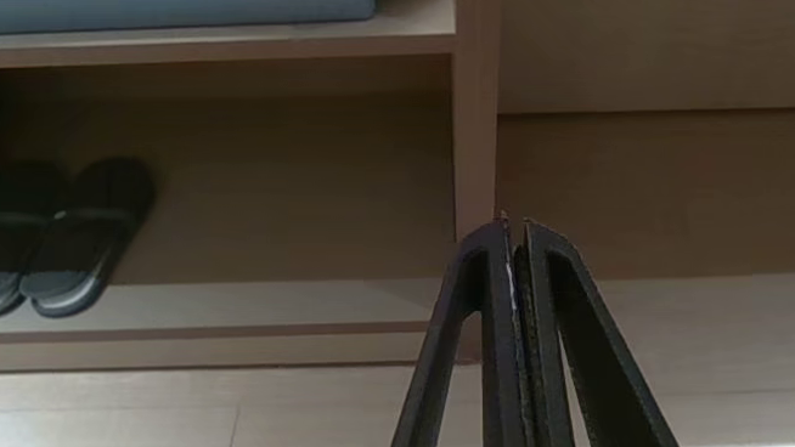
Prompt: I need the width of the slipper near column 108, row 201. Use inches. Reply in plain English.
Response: A grasp on the slipper near column 108, row 201 requires a jaw opening of about 4.0 inches.

